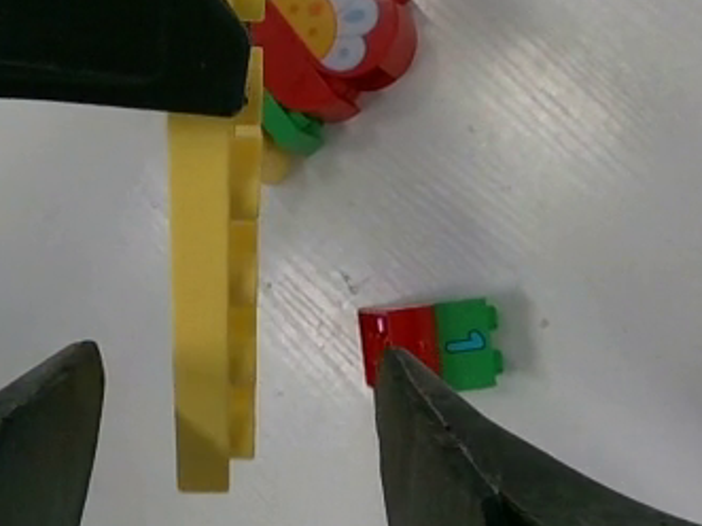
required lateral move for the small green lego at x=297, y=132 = Right
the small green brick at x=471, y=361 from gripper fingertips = 15.9 centimetres
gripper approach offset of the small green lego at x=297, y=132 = 15.8 centimetres
